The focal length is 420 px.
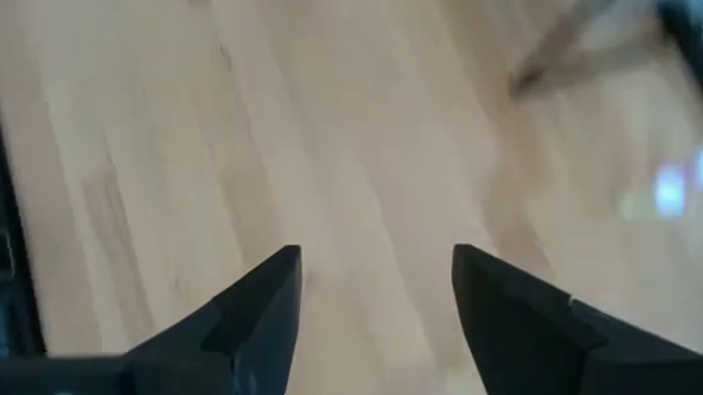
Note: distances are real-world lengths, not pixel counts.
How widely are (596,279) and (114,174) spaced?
49.4cm

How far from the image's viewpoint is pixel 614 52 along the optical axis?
463 mm

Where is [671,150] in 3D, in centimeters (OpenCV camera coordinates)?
(34.1, -5.0, 44.5)

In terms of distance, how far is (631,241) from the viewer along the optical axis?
425 millimetres

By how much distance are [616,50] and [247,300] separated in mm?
536

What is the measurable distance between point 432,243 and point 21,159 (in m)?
0.42

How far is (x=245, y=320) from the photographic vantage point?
0.209ft

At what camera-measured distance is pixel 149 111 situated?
16.85 inches

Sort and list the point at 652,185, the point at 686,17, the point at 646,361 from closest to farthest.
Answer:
the point at 646,361
the point at 652,185
the point at 686,17

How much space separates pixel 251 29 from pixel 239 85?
67mm

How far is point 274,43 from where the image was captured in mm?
448

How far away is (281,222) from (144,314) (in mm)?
155

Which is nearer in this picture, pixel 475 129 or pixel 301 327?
pixel 301 327

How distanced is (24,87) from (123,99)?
10.8 cm

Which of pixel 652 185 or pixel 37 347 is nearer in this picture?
pixel 37 347

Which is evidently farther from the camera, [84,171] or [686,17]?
[686,17]

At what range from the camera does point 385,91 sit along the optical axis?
443 mm

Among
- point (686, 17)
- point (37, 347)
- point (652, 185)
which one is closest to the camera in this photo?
point (37, 347)

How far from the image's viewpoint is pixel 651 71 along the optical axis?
1.513 ft

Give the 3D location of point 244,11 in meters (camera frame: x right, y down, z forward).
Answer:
(-0.119, -0.207, 0.454)

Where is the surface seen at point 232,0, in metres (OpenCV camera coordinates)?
(-0.133, -0.220, 0.455)

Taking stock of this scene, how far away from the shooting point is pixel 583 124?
44.6cm

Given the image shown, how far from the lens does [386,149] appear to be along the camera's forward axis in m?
0.43
